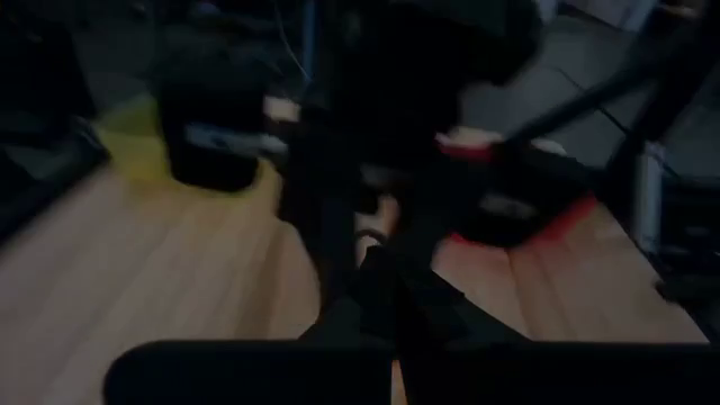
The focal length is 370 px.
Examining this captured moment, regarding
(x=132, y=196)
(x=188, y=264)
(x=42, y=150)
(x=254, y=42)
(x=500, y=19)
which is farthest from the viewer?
(x=254, y=42)

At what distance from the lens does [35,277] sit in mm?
329

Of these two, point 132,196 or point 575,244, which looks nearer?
point 132,196

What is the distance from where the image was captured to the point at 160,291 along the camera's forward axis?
0.336 m

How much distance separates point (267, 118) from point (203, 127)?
0.086 feet

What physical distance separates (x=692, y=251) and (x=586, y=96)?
1.119ft

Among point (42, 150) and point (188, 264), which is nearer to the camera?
point (188, 264)

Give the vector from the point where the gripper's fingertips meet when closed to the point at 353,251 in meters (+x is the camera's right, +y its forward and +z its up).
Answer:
(-0.013, 0.022, 0.003)

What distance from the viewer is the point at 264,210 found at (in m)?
0.444

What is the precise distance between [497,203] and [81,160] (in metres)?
0.500

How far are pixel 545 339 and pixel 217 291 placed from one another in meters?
0.319

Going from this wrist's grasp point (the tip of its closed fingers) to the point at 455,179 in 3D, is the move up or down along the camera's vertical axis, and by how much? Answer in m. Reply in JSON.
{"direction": "up", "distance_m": 0.030}

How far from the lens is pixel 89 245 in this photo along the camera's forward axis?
36.6cm

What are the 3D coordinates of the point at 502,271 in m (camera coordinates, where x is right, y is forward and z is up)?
(0.160, 0.417, -0.075)

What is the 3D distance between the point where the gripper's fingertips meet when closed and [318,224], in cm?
4.0

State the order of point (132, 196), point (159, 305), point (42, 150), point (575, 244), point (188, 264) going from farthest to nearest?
1. point (42, 150)
2. point (575, 244)
3. point (132, 196)
4. point (188, 264)
5. point (159, 305)

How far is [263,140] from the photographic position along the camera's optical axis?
0.158m

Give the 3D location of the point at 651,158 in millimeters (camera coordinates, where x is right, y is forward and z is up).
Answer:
(400, 498, 66)

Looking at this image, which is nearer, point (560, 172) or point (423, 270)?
point (423, 270)

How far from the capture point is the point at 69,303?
0.314m

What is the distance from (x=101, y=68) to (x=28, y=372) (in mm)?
3039

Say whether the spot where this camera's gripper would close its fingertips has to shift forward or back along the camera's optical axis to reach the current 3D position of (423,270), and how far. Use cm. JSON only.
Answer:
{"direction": "back", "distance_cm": 2.0}

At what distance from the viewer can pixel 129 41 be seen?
119.16 inches

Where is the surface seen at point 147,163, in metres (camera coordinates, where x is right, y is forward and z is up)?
(-0.260, 0.439, 0.051)

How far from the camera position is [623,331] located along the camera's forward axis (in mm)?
373

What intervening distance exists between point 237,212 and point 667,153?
582 millimetres

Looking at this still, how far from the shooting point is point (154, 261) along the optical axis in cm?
36.2
